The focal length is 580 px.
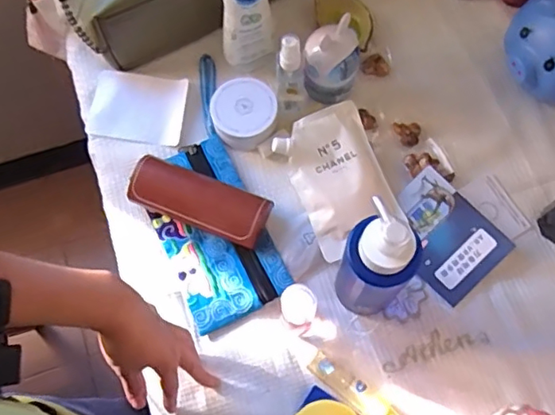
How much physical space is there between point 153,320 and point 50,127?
0.98m

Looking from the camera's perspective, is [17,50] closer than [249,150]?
No

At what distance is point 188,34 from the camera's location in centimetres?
72.2

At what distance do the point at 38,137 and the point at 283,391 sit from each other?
100.7 centimetres

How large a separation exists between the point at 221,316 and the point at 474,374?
277mm

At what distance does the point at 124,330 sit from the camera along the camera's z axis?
48.1 centimetres

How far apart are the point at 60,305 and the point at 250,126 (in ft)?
1.01

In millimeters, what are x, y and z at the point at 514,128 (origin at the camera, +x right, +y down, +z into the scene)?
(288, -96, 700)

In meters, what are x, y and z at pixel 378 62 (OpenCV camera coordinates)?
(0.125, -0.181, 0.716)

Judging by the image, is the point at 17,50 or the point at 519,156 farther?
the point at 17,50

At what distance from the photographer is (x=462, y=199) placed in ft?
2.13

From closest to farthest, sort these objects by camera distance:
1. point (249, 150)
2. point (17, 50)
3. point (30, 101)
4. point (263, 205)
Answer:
point (263, 205) → point (249, 150) → point (17, 50) → point (30, 101)

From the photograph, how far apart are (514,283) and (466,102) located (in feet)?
0.77

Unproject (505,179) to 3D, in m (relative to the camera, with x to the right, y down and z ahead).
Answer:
(0.268, -0.033, 0.677)

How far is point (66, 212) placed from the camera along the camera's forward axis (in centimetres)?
157.2

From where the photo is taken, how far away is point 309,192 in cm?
64.6

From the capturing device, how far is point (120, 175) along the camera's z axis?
68.5cm

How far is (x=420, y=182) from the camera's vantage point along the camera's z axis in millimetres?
659

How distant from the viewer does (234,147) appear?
684 mm

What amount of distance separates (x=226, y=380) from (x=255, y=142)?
268 millimetres

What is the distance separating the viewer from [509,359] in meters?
0.62

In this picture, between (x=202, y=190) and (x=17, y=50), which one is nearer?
(x=202, y=190)

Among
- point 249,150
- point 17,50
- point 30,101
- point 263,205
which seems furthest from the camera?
point 30,101
